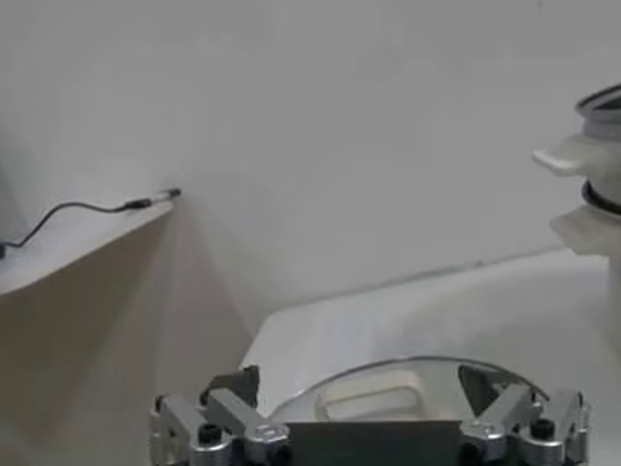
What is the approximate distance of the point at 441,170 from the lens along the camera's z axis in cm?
70.9

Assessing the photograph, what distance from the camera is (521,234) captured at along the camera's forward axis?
714 millimetres

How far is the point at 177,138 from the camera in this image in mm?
756

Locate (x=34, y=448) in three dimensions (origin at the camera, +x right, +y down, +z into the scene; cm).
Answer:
(-53.1, 41.3, 96.0)

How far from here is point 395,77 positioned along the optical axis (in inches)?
27.03

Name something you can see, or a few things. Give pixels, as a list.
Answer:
- cover [316,396]

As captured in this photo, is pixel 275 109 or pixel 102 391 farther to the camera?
pixel 102 391

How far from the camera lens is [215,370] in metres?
0.85

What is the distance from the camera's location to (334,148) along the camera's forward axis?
0.72 m

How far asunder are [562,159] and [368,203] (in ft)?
1.28

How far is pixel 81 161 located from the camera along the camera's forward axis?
79.0cm

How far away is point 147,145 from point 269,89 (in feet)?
0.67

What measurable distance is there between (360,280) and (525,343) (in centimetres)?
30.9

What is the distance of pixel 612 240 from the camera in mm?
346

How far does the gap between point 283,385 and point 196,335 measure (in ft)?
1.05

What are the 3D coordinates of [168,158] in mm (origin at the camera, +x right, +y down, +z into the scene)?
(-211, -110, 766)

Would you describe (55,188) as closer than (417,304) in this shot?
No

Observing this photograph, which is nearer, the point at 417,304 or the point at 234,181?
the point at 417,304
